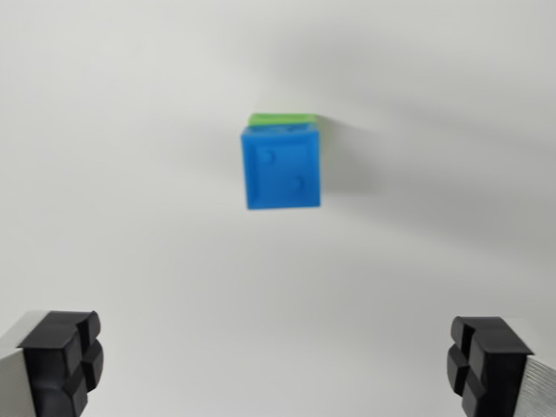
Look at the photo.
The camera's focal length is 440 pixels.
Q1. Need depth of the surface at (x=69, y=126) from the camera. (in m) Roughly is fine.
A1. 0.41

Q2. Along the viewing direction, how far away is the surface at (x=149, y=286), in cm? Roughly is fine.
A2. 45

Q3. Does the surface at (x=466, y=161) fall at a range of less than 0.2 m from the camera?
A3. no

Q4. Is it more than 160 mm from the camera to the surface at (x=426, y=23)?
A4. yes

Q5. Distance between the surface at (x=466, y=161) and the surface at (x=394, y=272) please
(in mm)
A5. 129

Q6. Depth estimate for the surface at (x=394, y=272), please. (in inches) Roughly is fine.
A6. 18

